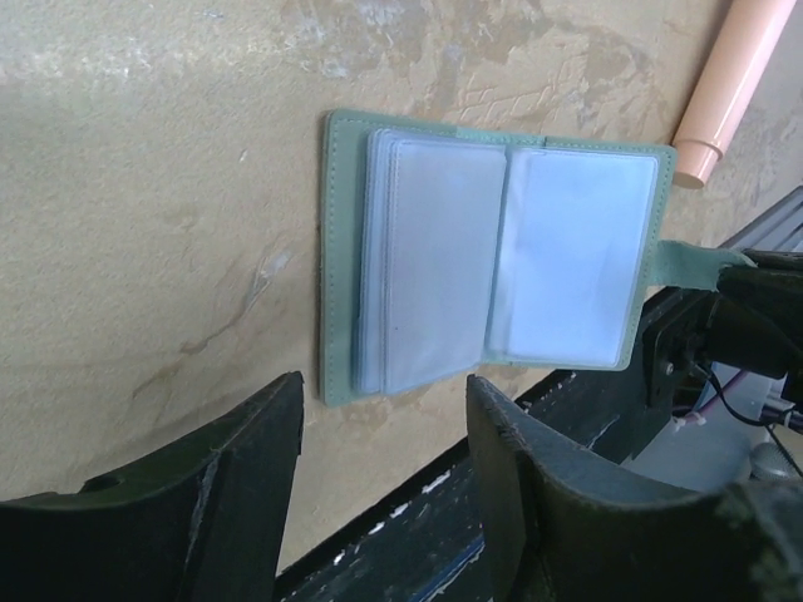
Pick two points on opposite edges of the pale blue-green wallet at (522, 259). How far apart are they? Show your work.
Physical size ≈ 15.8 cm
Edges: (322, 258), (747, 261)
Size in the image = sqrt((747 - 322)^2 + (261 - 258)^2) = 425 px
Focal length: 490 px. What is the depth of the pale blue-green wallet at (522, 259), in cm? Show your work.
Distance = focal length * physical size / size in the image = 490 * 15.8 / 425 = 18.2 cm
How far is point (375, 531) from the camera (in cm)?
21.7
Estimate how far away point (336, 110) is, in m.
0.15
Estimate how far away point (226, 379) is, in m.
0.16
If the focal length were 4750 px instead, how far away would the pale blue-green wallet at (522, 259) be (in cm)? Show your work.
Distance = focal length * physical size / size in the image = 4750 * 15.8 / 425 = 176.6 cm
